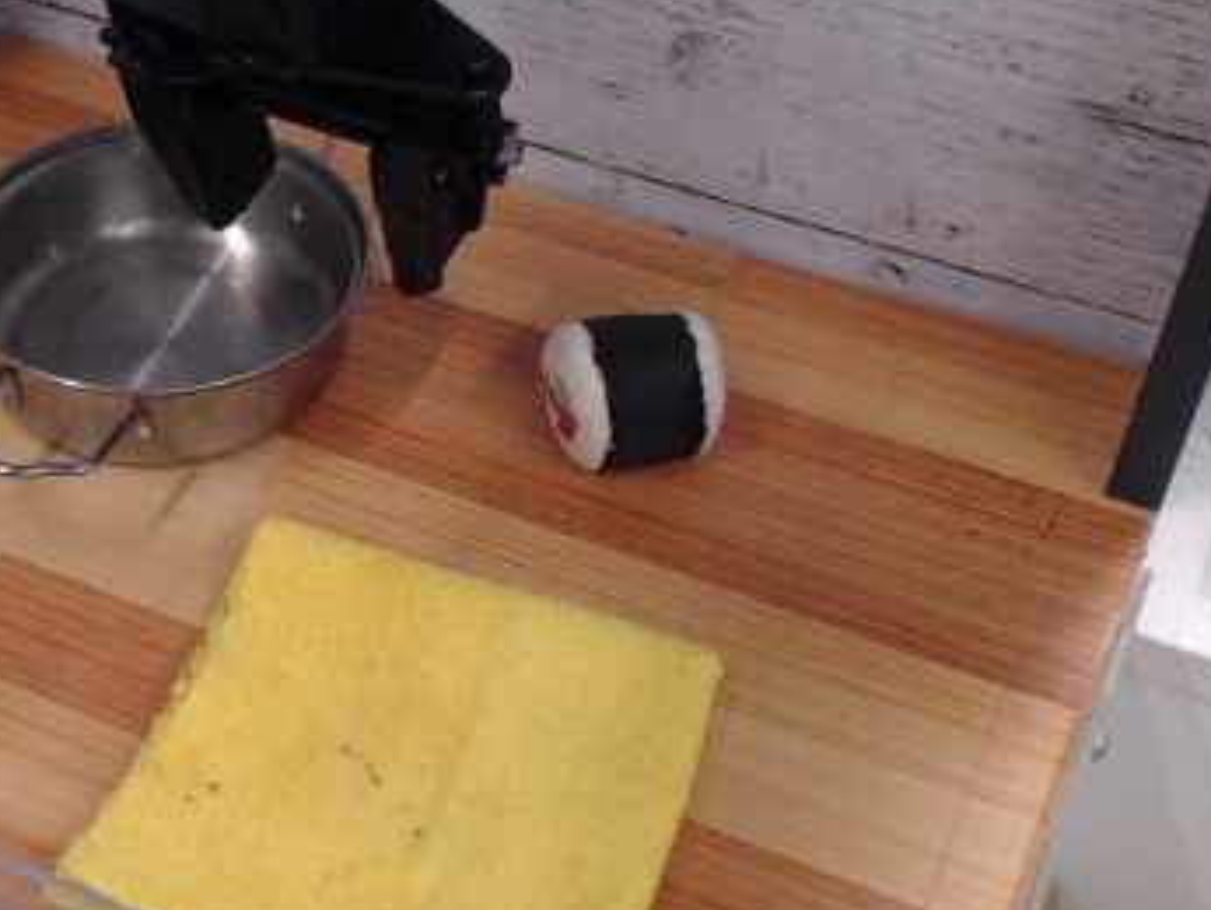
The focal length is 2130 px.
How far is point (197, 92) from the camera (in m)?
0.47
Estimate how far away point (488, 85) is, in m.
0.42
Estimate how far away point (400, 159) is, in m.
0.43
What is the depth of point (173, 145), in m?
0.47
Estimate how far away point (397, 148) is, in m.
0.43
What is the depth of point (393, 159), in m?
0.43
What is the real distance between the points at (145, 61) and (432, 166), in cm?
7.2
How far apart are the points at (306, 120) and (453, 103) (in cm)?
4.0
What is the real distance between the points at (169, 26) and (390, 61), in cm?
5.9
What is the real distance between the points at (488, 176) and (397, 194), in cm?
1.9
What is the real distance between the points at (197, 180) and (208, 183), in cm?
0.5
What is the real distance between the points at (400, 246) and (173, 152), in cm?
5.9
